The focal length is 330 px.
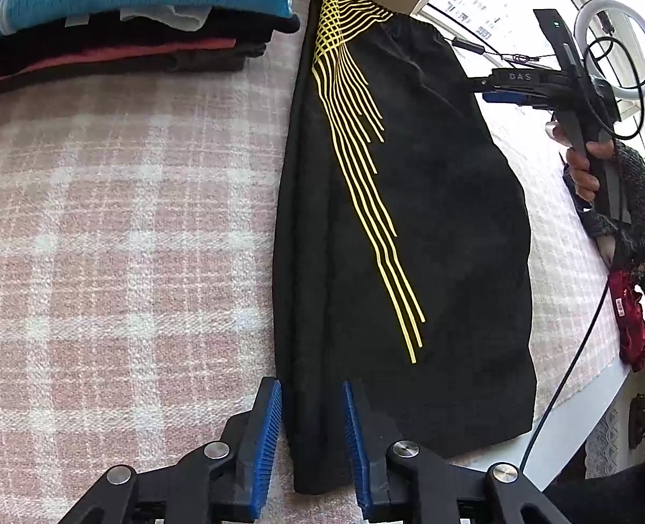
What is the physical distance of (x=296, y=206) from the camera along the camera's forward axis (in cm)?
17.5

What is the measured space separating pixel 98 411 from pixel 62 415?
1.8cm

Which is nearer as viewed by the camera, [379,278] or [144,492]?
[144,492]

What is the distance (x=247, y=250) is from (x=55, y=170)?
0.12 m

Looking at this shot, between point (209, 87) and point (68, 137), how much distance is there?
0.10 metres

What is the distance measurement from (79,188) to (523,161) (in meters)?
0.49

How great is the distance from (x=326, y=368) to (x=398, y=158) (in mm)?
159

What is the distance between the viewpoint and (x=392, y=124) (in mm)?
242

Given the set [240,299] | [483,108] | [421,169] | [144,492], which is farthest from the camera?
[483,108]

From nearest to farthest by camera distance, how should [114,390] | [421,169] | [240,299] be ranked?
[114,390], [240,299], [421,169]

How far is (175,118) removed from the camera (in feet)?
0.54

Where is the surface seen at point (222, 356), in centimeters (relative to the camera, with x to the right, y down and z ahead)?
(-4.4, 4.0, 13.5)

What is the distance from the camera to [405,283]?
19.3cm

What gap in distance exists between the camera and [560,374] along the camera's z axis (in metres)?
0.27

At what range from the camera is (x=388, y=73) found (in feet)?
0.88

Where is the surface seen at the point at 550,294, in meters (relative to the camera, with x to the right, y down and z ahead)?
(0.254, 0.029, 0.302)

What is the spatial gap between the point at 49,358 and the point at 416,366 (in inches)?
7.43

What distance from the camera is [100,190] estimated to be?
5.24 inches

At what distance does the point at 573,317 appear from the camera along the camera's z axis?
0.32m

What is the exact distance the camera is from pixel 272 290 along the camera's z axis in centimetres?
15.6

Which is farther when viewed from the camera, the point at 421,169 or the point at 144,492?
the point at 421,169

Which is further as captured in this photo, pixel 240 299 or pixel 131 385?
pixel 240 299

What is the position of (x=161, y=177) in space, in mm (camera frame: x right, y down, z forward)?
(-82, -45, 150)
